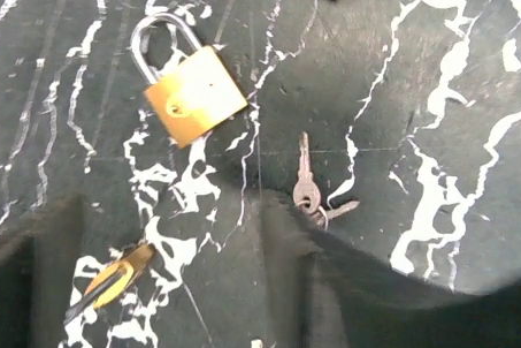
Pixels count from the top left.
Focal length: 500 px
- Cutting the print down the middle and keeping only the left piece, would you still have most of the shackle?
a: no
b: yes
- b
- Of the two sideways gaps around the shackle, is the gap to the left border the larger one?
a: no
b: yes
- a
